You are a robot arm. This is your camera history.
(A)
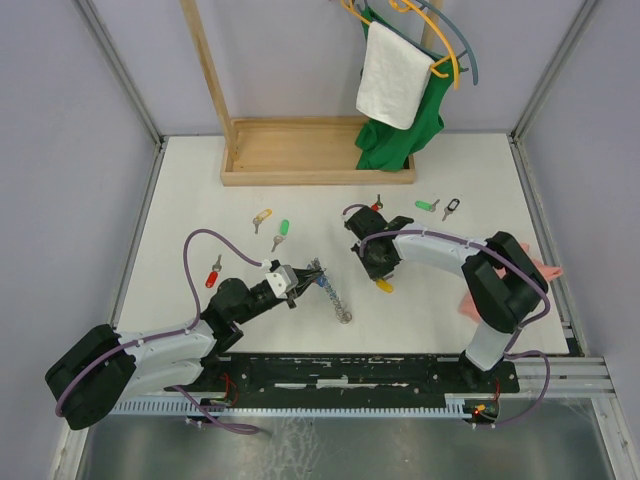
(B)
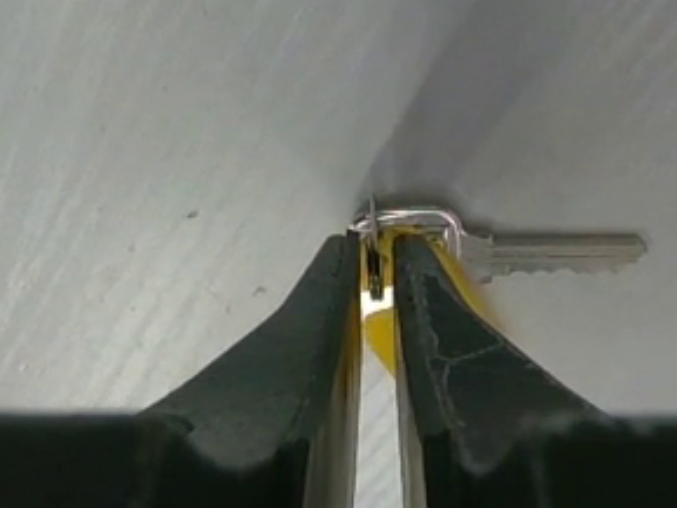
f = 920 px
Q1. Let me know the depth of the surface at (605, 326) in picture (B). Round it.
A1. 17 centimeters

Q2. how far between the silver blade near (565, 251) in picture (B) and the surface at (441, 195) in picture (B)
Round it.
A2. 3 centimeters

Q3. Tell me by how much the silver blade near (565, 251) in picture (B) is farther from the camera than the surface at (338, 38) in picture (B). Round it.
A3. 3 centimeters

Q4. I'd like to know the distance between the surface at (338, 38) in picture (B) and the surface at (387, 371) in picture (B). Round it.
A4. 7 centimeters

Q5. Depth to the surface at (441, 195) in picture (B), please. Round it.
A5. 15 centimeters

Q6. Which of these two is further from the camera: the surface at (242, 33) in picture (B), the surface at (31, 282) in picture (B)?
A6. the surface at (31, 282) in picture (B)

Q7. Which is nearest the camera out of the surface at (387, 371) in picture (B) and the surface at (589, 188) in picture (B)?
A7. the surface at (589, 188) in picture (B)

